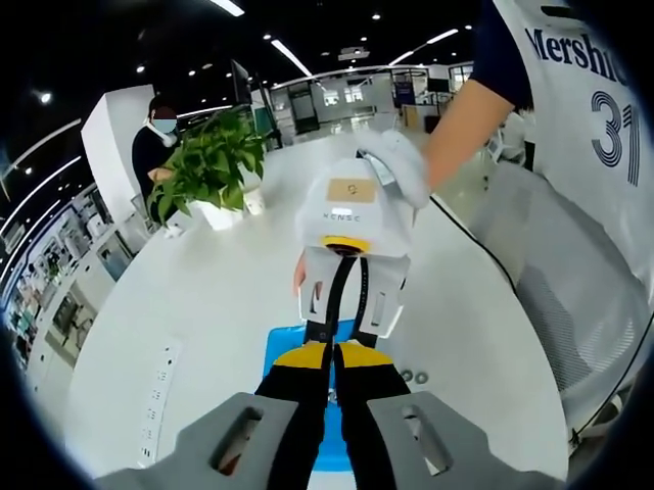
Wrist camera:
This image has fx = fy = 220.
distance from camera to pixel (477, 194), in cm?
202.3 cm
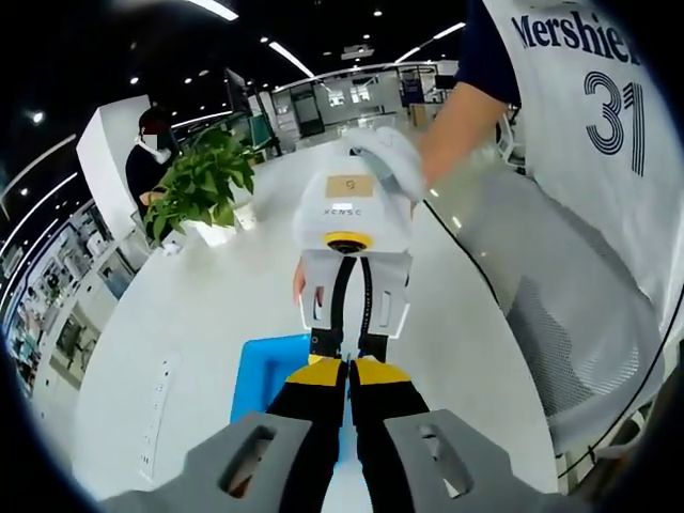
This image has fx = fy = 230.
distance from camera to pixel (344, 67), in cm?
427.6 cm
